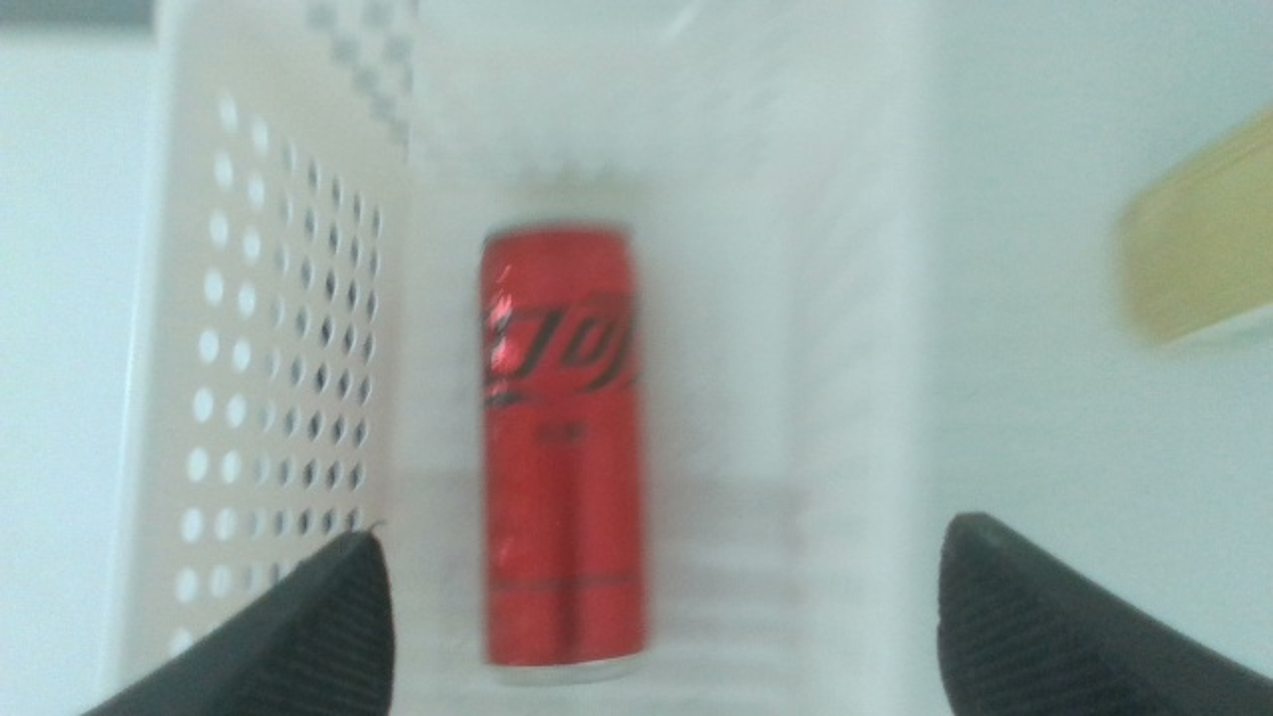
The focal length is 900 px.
Jaw opening for the red can located at (563, 448)? 47 mm
I want to know how far the red can located at (563, 448) is from the camera. 265 mm
how long the red can located at (563, 448) is? 130 mm
From this vantage point, how far off is the white basket located at (259, 398)? 235 mm
